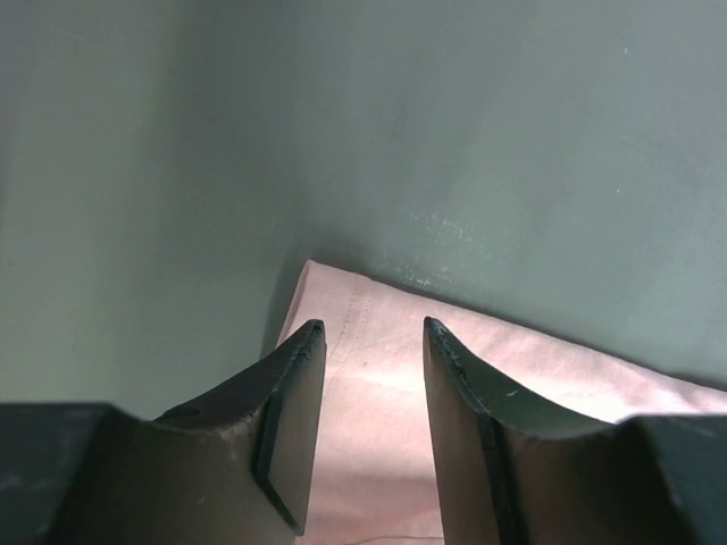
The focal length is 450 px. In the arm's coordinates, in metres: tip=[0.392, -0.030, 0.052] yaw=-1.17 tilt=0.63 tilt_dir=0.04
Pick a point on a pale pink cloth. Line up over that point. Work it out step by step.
Pale pink cloth: pixel (375, 485)
Going straight down, the gripper lands at: (356, 304)
Gap right in the picture ≈ 0.010 m
Gap up in the picture ≈ -0.098 m
Picture right, in the arm's axes = (cos(yaw), sin(yaw)) = (cos(-1.17), sin(-1.17)) = (0.390, -0.921)
Picture up, in the arm's axes = (-sin(yaw), cos(yaw)) = (0.921, 0.390)
Move = gap right × picture right + gap up × picture up = 0.010 × (0.390, -0.921) + (-0.098) × (0.921, 0.390) = (-0.086, -0.047) m
New position = tip + move = (0.392, -0.030) + (-0.086, -0.047) = (0.306, -0.077) m
Distance to move = √((-0.086)² + (-0.047)²) = 0.098 m
Already lined up (within 0.02 m)? 0.098 ≥ 0.02, so no
